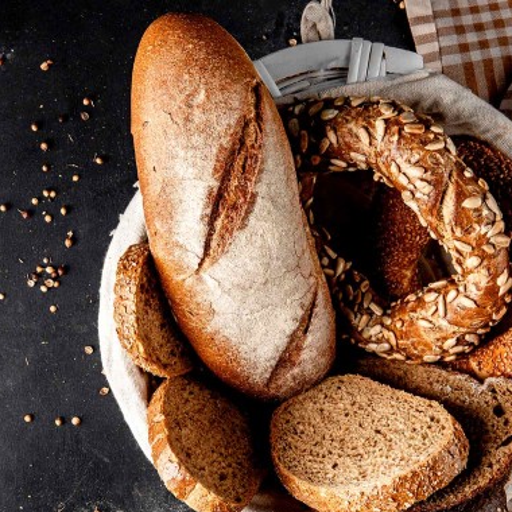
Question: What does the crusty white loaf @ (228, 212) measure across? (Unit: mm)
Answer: 75 millimetres.

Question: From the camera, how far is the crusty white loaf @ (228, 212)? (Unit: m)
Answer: 0.586 metres.

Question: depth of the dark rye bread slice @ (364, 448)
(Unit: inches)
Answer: 24.6 inches.

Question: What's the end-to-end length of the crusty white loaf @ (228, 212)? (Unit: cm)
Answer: 19.4 centimetres.

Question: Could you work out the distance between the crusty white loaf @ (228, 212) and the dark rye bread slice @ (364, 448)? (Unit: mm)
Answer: 145 millimetres.

